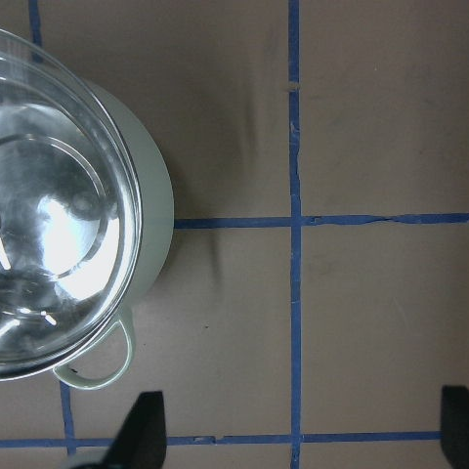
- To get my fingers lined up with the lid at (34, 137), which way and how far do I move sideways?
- 21.1 centimetres left
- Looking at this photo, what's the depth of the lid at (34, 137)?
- 38.6 centimetres
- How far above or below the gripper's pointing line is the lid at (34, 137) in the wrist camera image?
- 12.0 centimetres up
